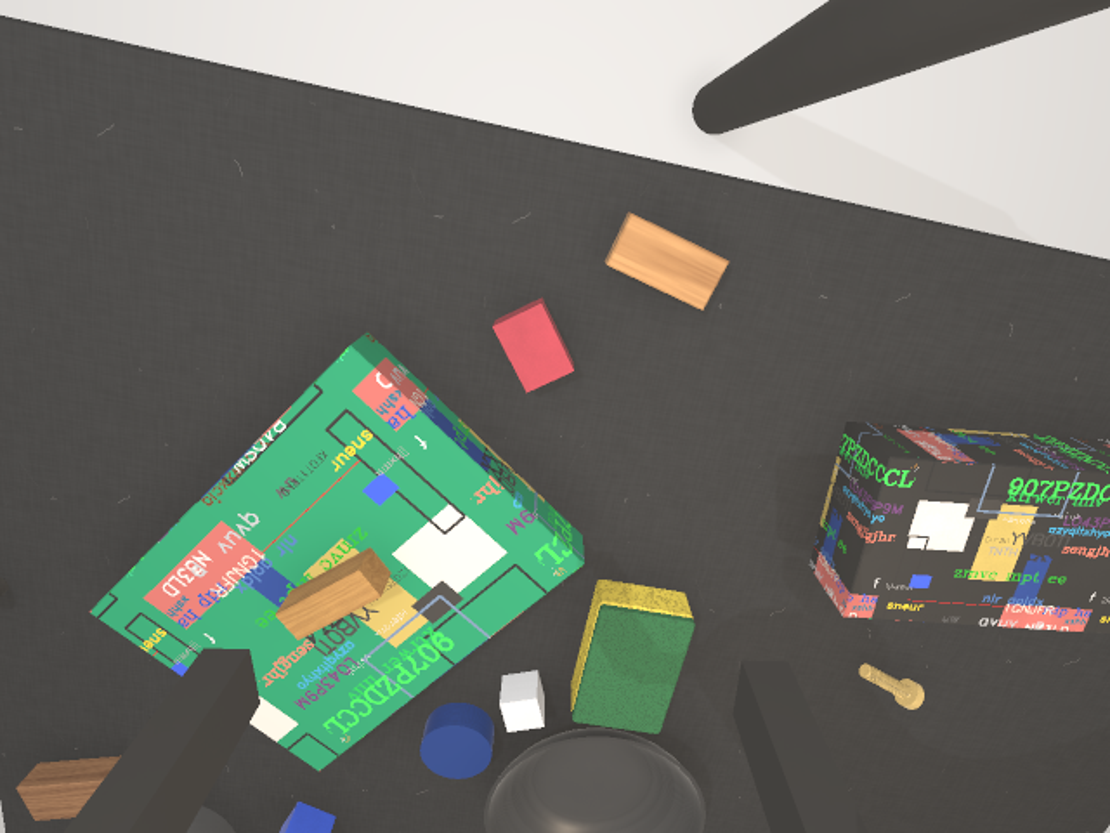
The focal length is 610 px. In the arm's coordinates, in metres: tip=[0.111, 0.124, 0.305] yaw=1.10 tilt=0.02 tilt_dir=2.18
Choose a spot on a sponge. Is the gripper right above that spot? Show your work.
Sponge: at (630, 656)
Where the gripper would land: (535, 355)
Offset right in the image ≈ 0.063 m
Offset up in the image ≈ -0.195 m
Image right, in the arm's axes = (cos(yaw), sin(yaw)) = (cos(1.10), sin(1.10)) = (0.454, 0.891)
Image up, in the arm's axes = (-sin(yaw), cos(yaw)) = (-0.891, 0.454)
Move = offset right * image right + offset up * image up = 0.063 * (0.454, 0.891) + (-0.195) * (-0.891, 0.454) = (0.202, -0.032) m
New position = tip + move = (0.111, 0.124) + (0.202, -0.032) = (0.313, 0.092) m
Length of the move = sqrt(0.202^2 + (-0.032)^2) = 0.205 m
Lined up (within 0.02 m)? 0.205 >= 0.02, so no
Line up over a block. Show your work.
Block: at (533, 346)
Where the gripper would land: (535, 355)
Offset right in the image ≈ -0.001 m
Offset up in the image ≈ 0.005 m
Image right, in the arm's axes = (cos(yaw), sin(yaw)) = (cos(1.10), sin(1.10)) = (0.454, 0.891)
Image up, in the arm's axes = (-sin(yaw), cos(yaw)) = (-0.891, 0.454)
Move = offset right * image right + offset up * image up = -0.001 * (0.454, 0.891) + 0.005 * (-0.891, 0.454) = (-0.005, 0.001) m
New position = tip + move = (0.111, 0.124) + (-0.005, 0.001) = (0.106, 0.125) m
Length of the move = sqrt((-0.005)^2 + 0.001^2) = 0.005 m
Already lined up (within 0.02 m)? 0.005 < 0.02, so yes
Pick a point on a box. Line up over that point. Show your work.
Box: at (323, 514)
Where the gripper would land: (535, 355)
Offset right in the image ≈ -0.122 m
Offset up in the image ≈ -0.093 m
Image right, in the arm's axes = (cos(yaw), sin(yaw)) = (cos(1.10), sin(1.10)) = (0.454, 0.891)
Image up, in the arm's axes = (-sin(yaw), cos(yaw)) = (-0.891, 0.454)
Move = offset right * image right + offset up * image up = -0.122 * (0.454, 0.891) + (-0.093) * (-0.891, 0.454) = (0.027, -0.151) m
New position = tip + move = (0.111, 0.124) + (0.027, -0.151) = (0.138, -0.027) m
Length of the move = sqrt(0.027^2 + (-0.151)^2) = 0.153 m
Already lined up (within 0.02 m)? 0.153 >= 0.02, so no
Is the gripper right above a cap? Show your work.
Cap: at (457, 741)
Where the gripper would land: (535, 355)
Offset right in the image ≈ -0.053 m
Offset up in the image ≈ -0.283 m
Image right, in the arm's axes = (cos(yaw), sin(yaw)) = (cos(1.10), sin(1.10)) = (0.454, 0.891)
Image up, in the arm's axes = (-sin(yaw), cos(yaw)) = (-0.891, 0.454)
Move = offset right * image right + offset up * image up = -0.053 * (0.454, 0.891) + (-0.283) * (-0.891, 0.454) = (0.228, -0.176) m
New position = tip + move = (0.111, 0.124) + (0.228, -0.176) = (0.339, -0.052) m
Length of the move = sqrt(0.228^2 + (-0.176)^2) = 0.288 m
Lined up (within 0.02 m)? 0.288 >= 0.02, so no
